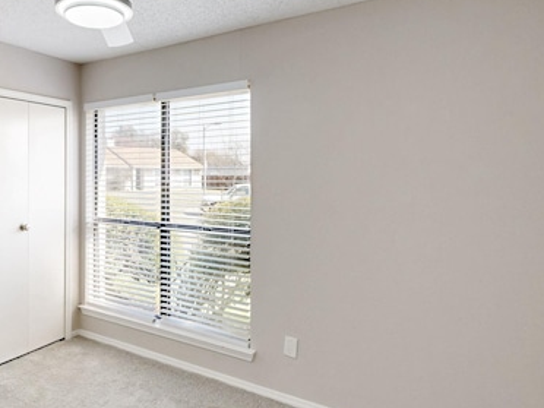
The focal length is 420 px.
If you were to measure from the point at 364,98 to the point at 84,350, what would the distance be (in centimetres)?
287

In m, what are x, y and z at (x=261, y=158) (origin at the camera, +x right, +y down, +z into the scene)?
(-0.08, -0.31, 2.78)

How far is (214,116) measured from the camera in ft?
9.80

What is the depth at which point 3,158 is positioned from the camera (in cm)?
294

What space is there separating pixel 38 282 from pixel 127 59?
1.98 metres

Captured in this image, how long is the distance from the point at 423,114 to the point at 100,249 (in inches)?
110

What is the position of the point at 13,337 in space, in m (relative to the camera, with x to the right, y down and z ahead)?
(-1.99, 1.02, 3.09)

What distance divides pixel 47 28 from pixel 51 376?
2.42 metres

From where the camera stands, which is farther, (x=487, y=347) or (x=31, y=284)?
(x=31, y=284)

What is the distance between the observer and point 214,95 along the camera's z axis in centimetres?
293

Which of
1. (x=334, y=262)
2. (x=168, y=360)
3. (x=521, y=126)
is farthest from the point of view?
(x=168, y=360)

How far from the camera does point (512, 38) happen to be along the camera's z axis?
2110 mm

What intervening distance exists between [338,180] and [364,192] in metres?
0.17

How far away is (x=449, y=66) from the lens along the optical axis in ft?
7.37

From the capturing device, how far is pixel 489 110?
218 centimetres

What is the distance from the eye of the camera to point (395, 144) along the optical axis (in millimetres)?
2395

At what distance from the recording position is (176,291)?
324cm

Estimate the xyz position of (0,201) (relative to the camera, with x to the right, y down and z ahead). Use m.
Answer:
(-2.04, -0.02, 2.94)

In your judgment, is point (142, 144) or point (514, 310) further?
point (142, 144)

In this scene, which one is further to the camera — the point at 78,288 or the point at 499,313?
the point at 78,288

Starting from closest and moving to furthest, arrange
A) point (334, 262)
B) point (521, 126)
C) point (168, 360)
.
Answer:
point (521, 126) → point (334, 262) → point (168, 360)

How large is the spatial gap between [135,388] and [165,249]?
0.99 meters

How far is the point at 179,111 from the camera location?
3.13 metres
